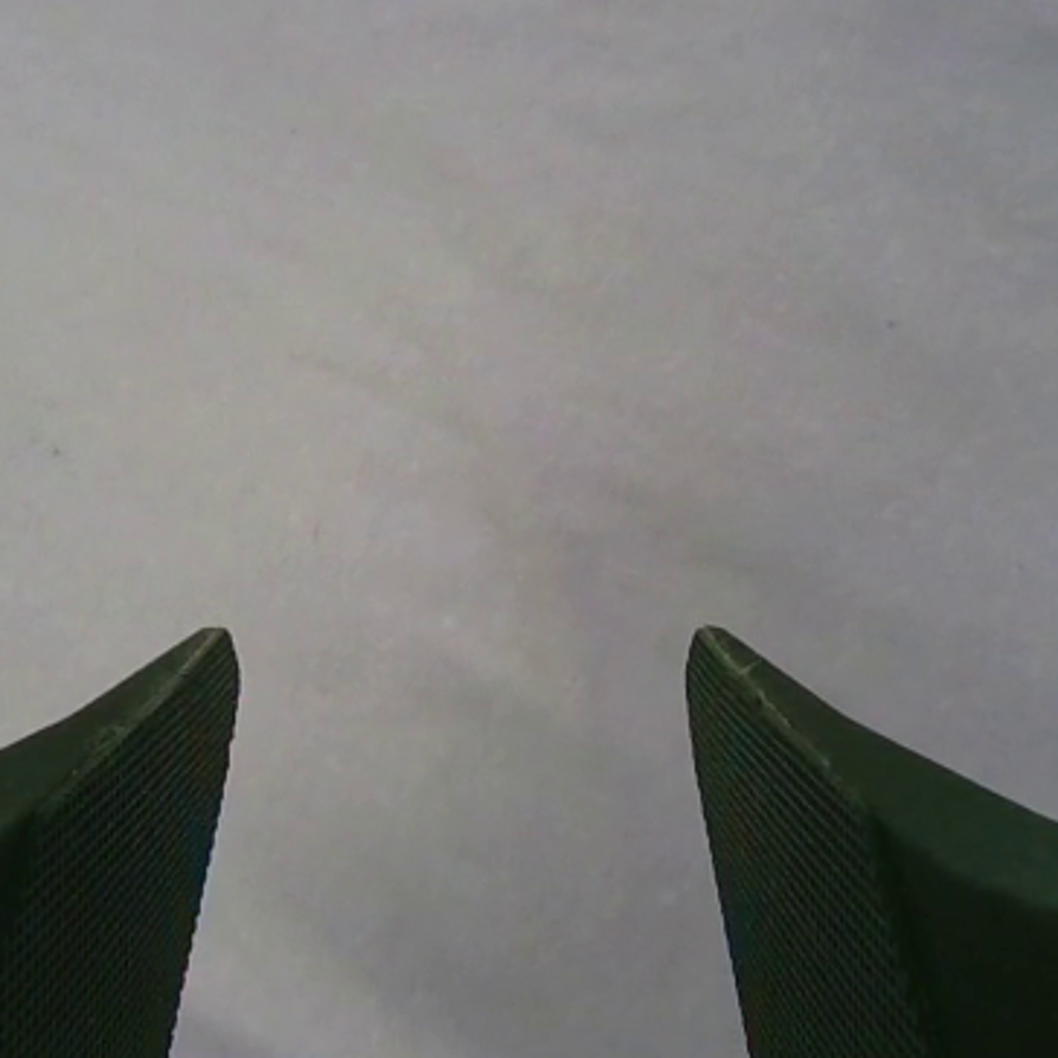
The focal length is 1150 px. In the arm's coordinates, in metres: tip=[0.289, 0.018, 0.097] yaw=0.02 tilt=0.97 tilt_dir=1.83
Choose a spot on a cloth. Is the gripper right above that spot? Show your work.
Cloth: pixel (457, 248)
Going straight down, the gripper lands at: (603, 624)
Gap right in the picture ≈ -0.030 m
Gap up in the picture ≈ 0.079 m
Picture right, in the arm's axes = (cos(yaw), sin(yaw)) = (cos(0.02), sin(0.02)) = (1.000, 0.020)
Picture up, in the arm's axes = (-sin(yaw), cos(yaw)) = (-0.020, 1.000)
Move = gap right × picture right + gap up × picture up = -0.030 × (1.000, 0.020) + 0.079 × (-0.020, 1.000) = (-0.032, 0.078) m
New position = tip + move = (0.289, 0.018) + (-0.032, 0.078) = (0.257, 0.096) m
Length of the move = √((-0.032)² + 0.078²) = 0.084 m
Lined up (within 0.02 m)? 0.084 ≥ 0.02, so no
